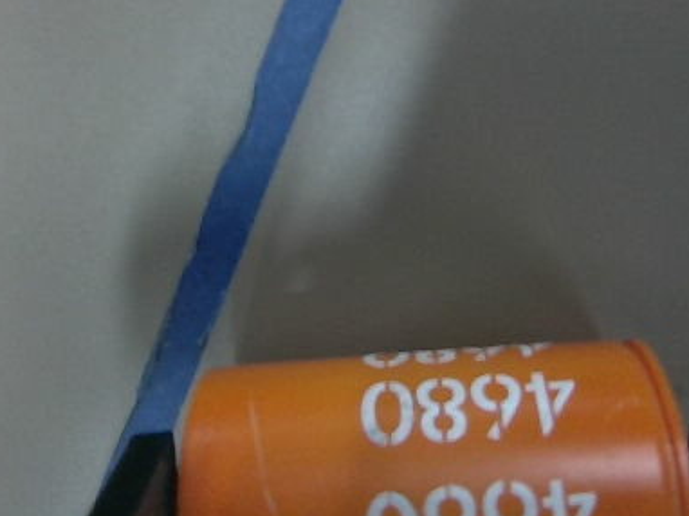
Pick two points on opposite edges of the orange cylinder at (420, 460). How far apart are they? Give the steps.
True size ≈ 8.0 cm
Endpoints: (181, 460), (688, 460)
Size in the image = 688 − 181 = 507 px
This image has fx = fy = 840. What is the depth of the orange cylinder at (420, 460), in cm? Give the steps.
Depth = focal length × true size ÷ size in the image = 840 × 8.0 ÷ 507 = 13.3 cm
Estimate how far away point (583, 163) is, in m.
0.16
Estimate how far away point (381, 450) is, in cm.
13.2
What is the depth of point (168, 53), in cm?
16.2
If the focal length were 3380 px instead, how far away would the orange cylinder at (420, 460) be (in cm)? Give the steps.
Depth = focal length × true size ÷ size in the image = 3380 × 8.0 ÷ 507 = 53.3 cm
